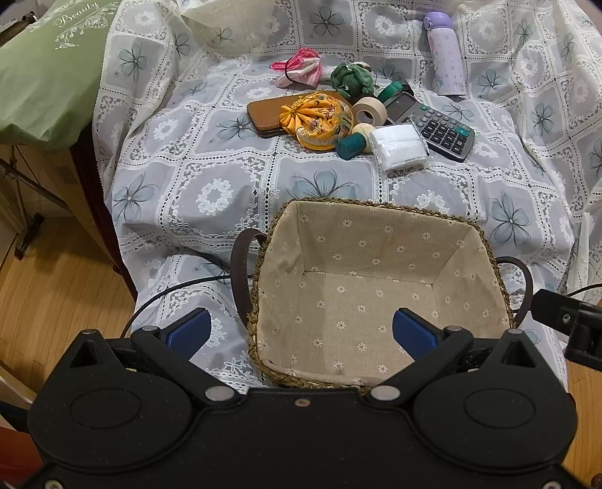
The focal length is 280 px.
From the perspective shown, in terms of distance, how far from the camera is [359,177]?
0.300 meters

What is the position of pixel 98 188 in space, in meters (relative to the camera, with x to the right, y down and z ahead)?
(-0.365, -0.097, 0.389)

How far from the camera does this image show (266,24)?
45.6 cm

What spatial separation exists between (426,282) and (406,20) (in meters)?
0.528

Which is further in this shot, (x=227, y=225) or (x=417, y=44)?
(x=417, y=44)

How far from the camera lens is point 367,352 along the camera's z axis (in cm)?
27.4

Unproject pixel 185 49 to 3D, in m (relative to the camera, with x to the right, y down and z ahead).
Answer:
(-0.258, -0.423, 0.458)

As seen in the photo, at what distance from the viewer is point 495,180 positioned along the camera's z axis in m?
0.299

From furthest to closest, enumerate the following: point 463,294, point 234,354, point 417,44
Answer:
point 417,44 → point 463,294 → point 234,354

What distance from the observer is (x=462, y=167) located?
1.022 feet

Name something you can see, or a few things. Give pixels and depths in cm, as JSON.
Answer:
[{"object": "lined woven basket", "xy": [380, 214], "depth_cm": 28.6}]

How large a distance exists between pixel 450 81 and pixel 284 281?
1.646 ft

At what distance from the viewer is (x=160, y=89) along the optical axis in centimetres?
38.1

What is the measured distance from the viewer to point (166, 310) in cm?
27.1

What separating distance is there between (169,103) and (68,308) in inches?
37.45

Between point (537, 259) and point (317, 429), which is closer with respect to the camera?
point (317, 429)

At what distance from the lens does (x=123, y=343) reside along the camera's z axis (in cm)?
8.0

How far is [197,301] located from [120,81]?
0.362 m
